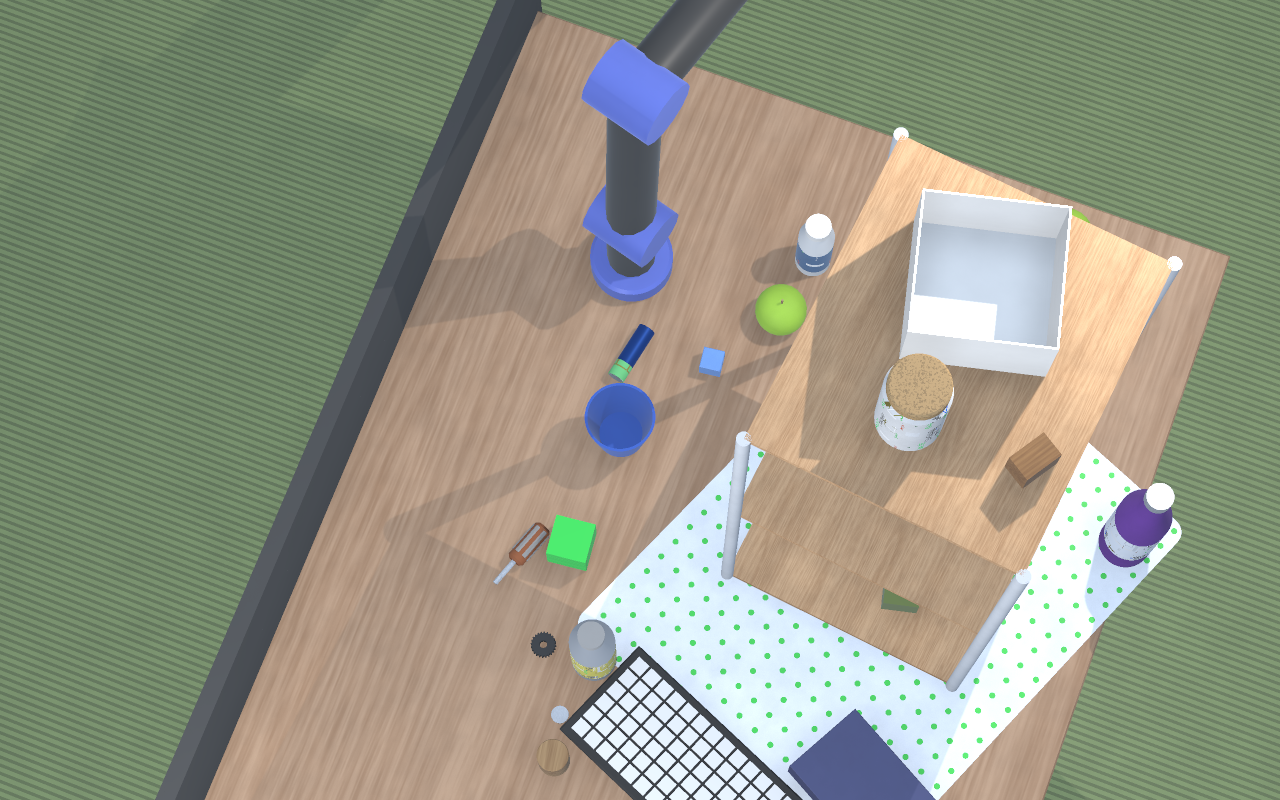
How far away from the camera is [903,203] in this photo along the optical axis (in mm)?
2576

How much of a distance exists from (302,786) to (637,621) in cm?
42.1

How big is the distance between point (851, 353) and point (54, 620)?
161.0 centimetres

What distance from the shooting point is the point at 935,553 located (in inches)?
110.39

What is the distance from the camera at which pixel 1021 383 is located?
8.298ft

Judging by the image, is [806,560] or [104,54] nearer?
[806,560]

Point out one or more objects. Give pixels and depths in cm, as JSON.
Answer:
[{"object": "bin", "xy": [986, 282], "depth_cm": 255.2}, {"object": "gear", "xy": [545, 650], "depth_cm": 309.2}]

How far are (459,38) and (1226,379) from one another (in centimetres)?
120.5

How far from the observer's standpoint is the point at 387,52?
3.964 meters

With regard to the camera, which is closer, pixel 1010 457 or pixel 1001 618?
pixel 1010 457

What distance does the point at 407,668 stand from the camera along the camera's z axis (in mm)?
3097

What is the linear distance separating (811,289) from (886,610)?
394mm

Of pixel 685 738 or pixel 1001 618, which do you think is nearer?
pixel 1001 618

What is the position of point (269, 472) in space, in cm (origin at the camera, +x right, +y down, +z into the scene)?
(-51.7, 10.1, 380.1)

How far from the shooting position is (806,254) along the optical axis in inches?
123.87

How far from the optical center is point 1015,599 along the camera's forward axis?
2.552m

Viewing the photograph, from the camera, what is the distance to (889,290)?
255.4 centimetres

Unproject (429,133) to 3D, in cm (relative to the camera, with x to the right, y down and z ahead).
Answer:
(-30.4, -38.5, 393.1)
